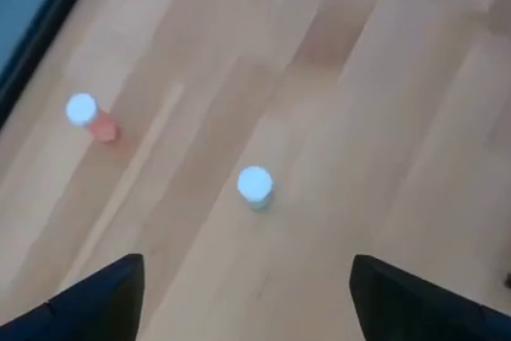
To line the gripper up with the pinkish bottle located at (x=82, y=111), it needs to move 12.0 centimetres to the left.
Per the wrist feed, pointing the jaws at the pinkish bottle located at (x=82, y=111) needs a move up.
